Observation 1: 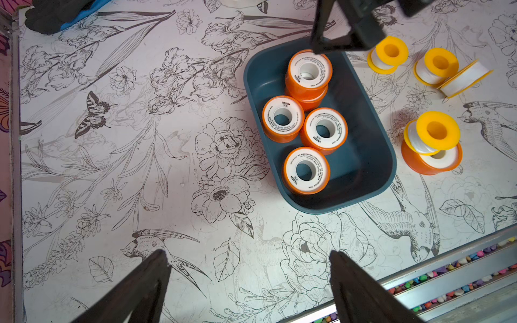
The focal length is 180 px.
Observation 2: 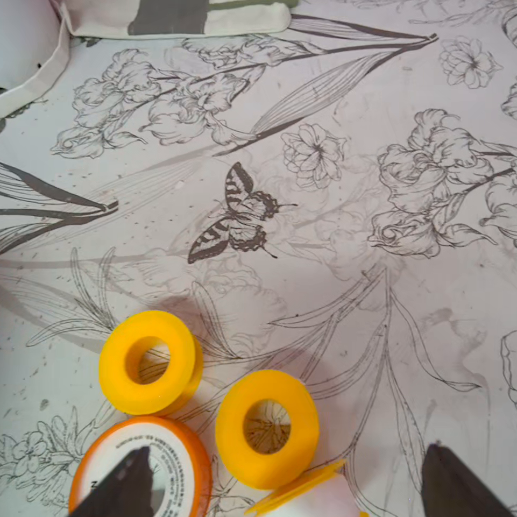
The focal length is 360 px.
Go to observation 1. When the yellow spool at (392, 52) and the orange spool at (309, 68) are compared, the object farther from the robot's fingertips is the yellow spool.
